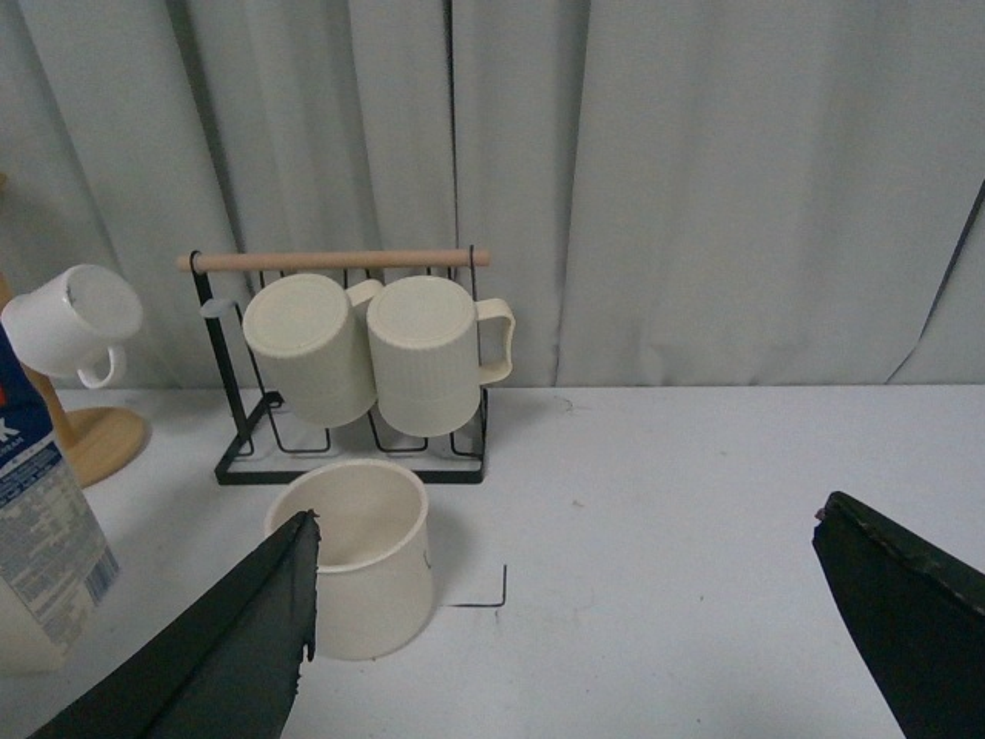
Question: left or right to line up w/ the cup at pixel (302, 327)?
Answer: Left.

Question: Project the fingertip-to-cup at pixel (302, 327) vector onto the approach axis: how long is it?
Answer: 30.4 centimeters.

